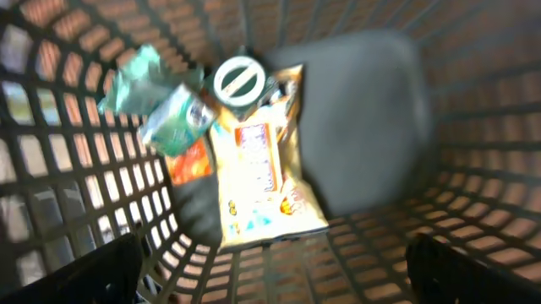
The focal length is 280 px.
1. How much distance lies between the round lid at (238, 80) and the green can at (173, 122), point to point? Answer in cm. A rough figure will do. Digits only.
9
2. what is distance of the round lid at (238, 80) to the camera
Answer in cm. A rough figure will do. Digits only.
32
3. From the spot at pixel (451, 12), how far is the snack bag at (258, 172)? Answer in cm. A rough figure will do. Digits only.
26
